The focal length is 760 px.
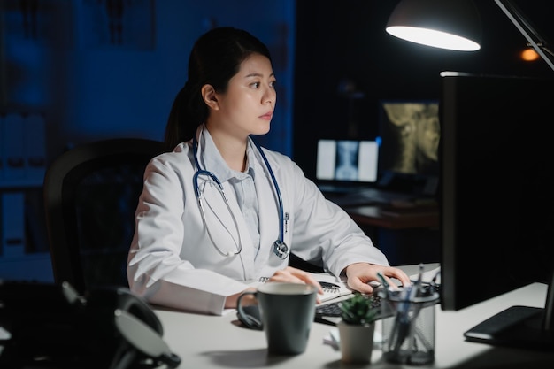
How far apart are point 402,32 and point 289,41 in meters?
3.19

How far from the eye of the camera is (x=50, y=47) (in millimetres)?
4297

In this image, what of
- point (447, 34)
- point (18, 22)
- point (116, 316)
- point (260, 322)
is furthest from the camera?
point (18, 22)

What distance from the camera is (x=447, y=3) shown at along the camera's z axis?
1.66 metres

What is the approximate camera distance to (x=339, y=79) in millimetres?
4586

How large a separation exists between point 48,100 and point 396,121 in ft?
6.41

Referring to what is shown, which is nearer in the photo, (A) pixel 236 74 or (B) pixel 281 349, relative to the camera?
(B) pixel 281 349

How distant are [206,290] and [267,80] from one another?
70cm

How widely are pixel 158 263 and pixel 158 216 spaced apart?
14 centimetres

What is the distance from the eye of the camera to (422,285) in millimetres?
1520

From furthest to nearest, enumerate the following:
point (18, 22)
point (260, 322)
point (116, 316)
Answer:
point (18, 22), point (260, 322), point (116, 316)

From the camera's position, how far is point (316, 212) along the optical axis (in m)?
2.01

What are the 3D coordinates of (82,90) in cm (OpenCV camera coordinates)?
(-111, -54, 437)

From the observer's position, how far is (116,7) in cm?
443

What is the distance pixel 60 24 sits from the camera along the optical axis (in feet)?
14.1

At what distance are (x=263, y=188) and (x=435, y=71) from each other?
7.33 ft

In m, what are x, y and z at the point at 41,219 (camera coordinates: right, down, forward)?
(-1.30, 0.19, 4.21)

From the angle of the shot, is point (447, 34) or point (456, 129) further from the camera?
point (447, 34)

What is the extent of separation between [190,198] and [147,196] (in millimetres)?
116

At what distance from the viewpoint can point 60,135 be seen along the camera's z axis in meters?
4.35

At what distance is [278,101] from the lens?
16.2ft

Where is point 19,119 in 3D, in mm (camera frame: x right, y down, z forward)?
(-1340, -336, 3963)

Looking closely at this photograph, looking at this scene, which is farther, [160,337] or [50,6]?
[50,6]
